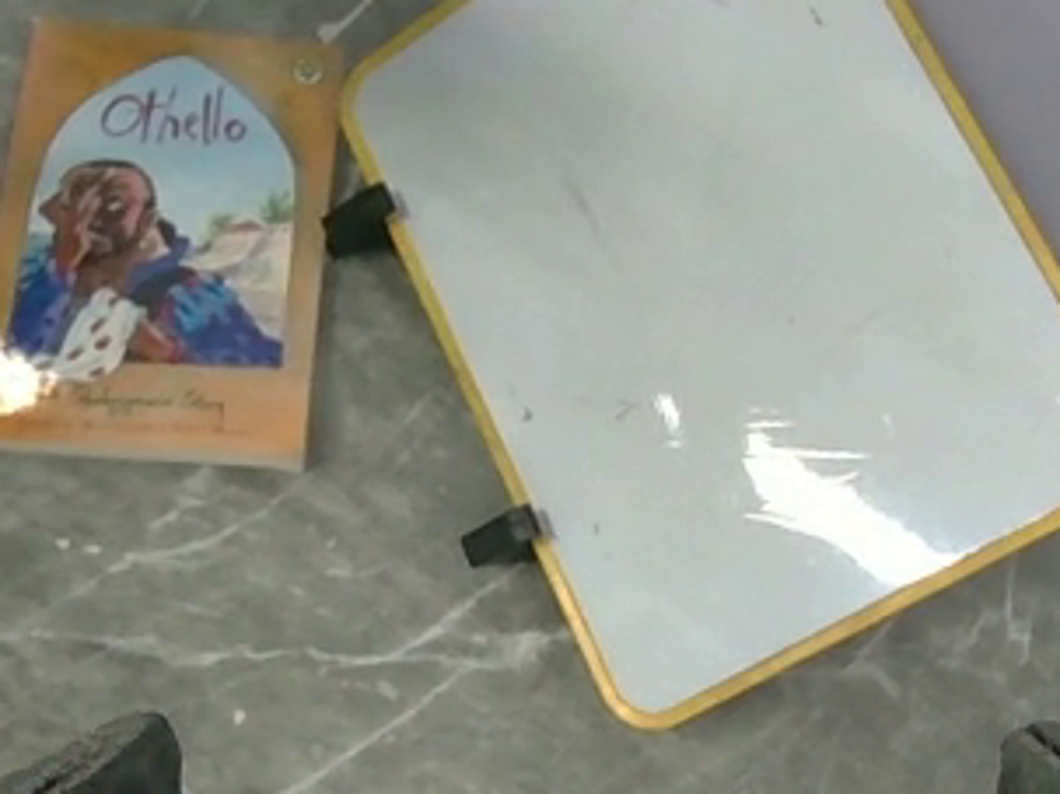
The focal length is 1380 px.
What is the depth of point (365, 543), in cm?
53.3
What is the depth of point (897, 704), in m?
0.554
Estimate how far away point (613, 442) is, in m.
0.513
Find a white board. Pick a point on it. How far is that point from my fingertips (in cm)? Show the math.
Where the fingertips would meet: pixel (613, 733), depth: about 14.9 cm
White board: pixel (767, 334), depth: about 49.5 cm
Ahead = object depth - fingertip depth = 49.5 - 14.9 = 34.6 cm
Right of the fingertips: about 4.8 cm
Down from the fingertips: about -10.4 cm
Total distance = sqrt(ahead^2 + right^2 + down^2) = sqrt(34.6^2 + 4.8^2 + (-10.4)^2) = 36.4 cm
